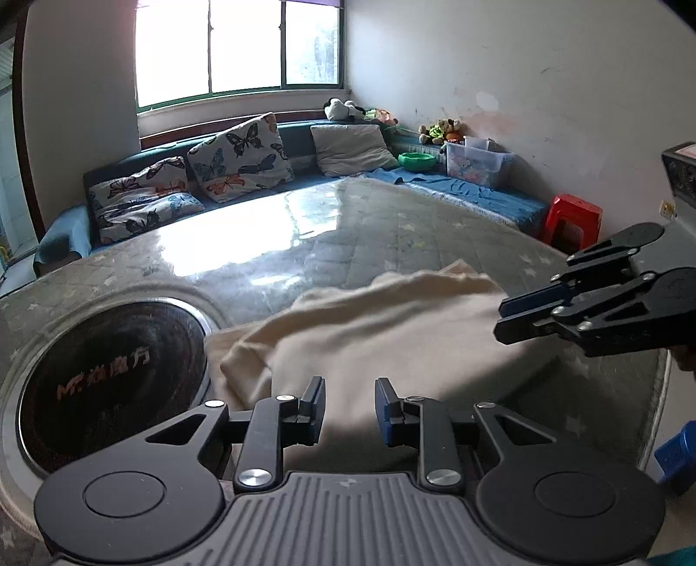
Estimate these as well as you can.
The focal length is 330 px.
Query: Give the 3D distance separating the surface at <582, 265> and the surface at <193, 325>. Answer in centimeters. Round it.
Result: 34 centimeters
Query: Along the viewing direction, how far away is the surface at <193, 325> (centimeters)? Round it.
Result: 29 centimeters
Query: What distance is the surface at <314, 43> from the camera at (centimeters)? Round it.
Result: 234 centimeters
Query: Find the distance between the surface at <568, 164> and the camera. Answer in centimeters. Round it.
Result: 150 centimeters
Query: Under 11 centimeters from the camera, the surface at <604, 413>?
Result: no
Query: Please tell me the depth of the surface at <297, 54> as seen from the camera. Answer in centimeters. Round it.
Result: 233 centimeters
